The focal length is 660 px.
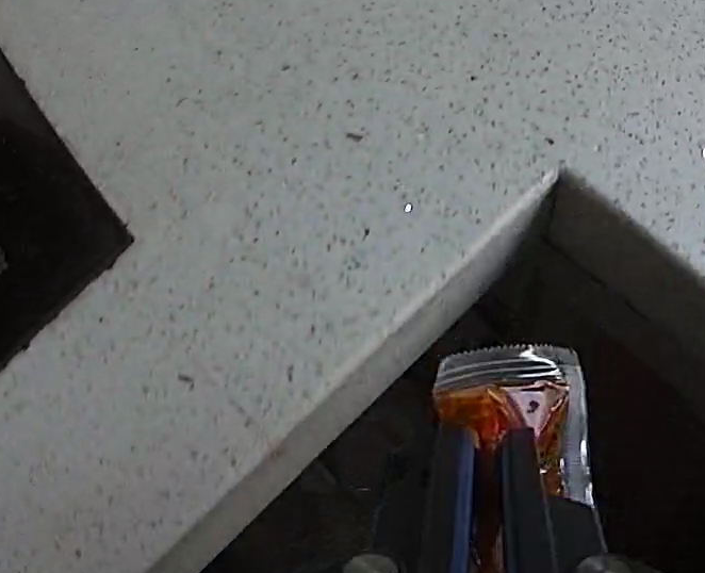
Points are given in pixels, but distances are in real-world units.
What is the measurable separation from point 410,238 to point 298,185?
0.050 m

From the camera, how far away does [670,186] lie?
0.763 feet

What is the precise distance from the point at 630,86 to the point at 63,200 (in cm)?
24.8

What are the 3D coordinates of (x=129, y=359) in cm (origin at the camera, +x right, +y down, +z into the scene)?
(-8.2, 2.6, 22.6)

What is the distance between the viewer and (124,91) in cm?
28.5

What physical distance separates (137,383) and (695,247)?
8.29 inches

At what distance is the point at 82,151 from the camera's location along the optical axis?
0.272 m

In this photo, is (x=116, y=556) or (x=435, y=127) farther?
(x=435, y=127)

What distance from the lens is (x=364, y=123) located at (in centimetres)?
26.0

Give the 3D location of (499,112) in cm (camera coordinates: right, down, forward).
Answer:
(5.9, -7.2, 25.6)

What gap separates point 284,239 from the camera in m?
0.240

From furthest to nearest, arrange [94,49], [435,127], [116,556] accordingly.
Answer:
1. [94,49]
2. [435,127]
3. [116,556]

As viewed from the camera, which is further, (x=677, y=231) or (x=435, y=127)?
(x=435, y=127)

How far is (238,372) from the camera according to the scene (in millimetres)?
220

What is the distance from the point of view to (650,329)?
26.3cm

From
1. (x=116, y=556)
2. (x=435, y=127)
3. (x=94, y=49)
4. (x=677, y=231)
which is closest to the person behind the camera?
(x=116, y=556)

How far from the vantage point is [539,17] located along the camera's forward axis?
0.280m

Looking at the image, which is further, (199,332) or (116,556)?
(199,332)

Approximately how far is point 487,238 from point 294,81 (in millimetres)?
112

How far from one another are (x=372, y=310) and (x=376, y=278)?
0.040 feet

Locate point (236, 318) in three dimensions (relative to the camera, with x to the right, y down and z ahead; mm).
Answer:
(-41, 11, 228)

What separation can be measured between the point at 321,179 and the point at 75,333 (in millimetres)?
112

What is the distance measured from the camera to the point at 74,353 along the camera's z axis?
0.230 meters
